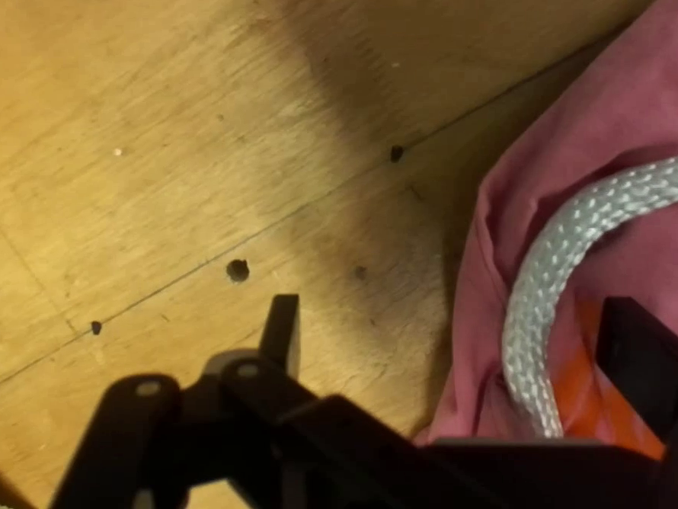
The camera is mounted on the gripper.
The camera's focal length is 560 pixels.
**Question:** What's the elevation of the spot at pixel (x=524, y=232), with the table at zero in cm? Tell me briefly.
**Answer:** It's 3.4 centimetres up.

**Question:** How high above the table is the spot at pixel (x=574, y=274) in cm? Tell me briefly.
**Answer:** Its height is 3.5 centimetres.

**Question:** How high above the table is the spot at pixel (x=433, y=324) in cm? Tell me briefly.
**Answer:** Its height is 0.0 centimetres.

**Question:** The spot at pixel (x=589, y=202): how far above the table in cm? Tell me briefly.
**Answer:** It's 3.6 centimetres up.

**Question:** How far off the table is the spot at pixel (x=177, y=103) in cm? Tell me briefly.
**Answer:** It's 0.0 centimetres up.

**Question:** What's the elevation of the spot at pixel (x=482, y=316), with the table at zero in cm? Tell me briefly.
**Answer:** Its height is 3.2 centimetres.

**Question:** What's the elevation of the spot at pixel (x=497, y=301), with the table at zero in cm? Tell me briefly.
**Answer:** Its height is 3.5 centimetres.

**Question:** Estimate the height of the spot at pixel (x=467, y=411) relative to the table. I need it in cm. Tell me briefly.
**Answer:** Its height is 3.1 centimetres.

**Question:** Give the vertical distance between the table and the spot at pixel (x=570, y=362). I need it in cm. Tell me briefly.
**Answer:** Its height is 3.8 centimetres.

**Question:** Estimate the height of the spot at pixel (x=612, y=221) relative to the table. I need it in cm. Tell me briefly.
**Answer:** It's 3.8 centimetres up.

